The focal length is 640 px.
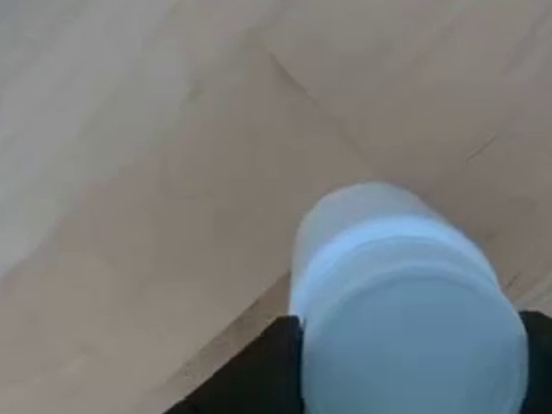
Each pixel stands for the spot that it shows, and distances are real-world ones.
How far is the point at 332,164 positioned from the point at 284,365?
0.285 feet

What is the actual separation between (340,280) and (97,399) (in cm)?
10.2

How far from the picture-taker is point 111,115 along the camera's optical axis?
0.542 feet

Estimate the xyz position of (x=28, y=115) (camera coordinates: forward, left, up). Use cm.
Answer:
(16.6, 6.1, 2.3)

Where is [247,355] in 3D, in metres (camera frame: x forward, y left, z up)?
(0.089, 0.004, -0.021)

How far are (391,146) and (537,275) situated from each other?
0.054 metres

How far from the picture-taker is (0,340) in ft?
0.581

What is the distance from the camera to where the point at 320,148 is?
0.165m

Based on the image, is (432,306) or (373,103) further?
(373,103)

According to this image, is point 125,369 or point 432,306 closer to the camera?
point 432,306

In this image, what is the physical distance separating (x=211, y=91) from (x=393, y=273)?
8.2 cm

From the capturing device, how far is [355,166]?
0.541 feet

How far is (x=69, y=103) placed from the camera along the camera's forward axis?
165 millimetres

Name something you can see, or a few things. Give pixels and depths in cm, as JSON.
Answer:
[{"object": "white pill bottle", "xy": [411, 353], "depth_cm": 10.1}]

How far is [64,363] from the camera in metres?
0.177

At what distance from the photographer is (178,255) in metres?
0.171

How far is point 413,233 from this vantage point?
11.5cm
